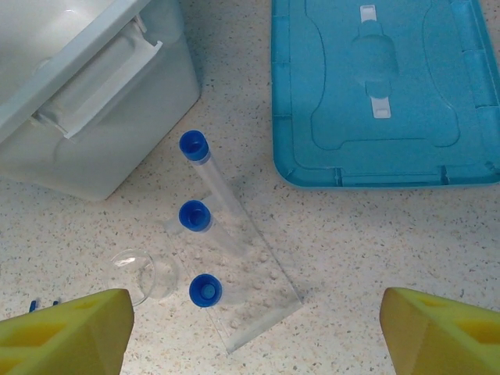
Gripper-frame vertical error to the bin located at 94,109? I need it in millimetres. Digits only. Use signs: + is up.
27
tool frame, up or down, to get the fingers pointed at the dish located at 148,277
down
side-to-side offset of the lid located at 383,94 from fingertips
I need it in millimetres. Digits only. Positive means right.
148
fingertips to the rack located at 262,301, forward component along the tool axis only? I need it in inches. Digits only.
5.9
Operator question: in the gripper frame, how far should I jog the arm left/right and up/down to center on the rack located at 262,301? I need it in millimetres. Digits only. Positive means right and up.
(9, -155)
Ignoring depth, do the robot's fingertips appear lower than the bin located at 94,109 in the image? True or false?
true
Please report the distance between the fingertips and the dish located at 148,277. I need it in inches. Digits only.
10.0
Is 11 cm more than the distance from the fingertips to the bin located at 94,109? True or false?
false
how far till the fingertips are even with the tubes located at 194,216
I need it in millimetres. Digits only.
71
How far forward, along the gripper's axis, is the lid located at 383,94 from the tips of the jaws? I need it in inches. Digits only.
11.5
